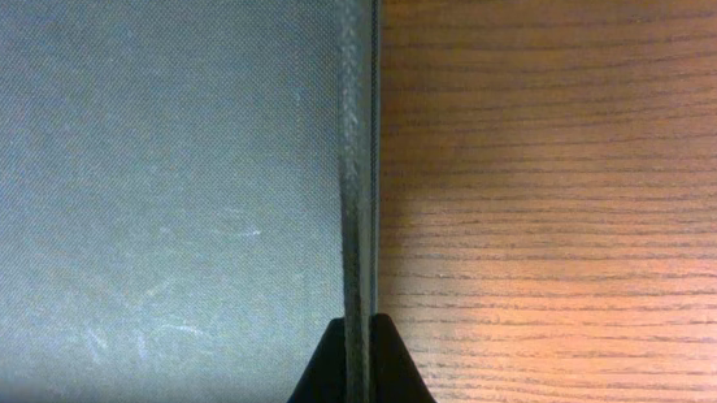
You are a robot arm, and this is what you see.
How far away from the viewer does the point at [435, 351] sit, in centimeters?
roughly 13.8 centimeters

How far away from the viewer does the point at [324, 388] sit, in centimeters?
roughly 6.3 centimeters

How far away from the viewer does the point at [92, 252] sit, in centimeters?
roughly 13.1 centimeters

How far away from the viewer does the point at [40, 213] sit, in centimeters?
roughly 12.9 centimeters

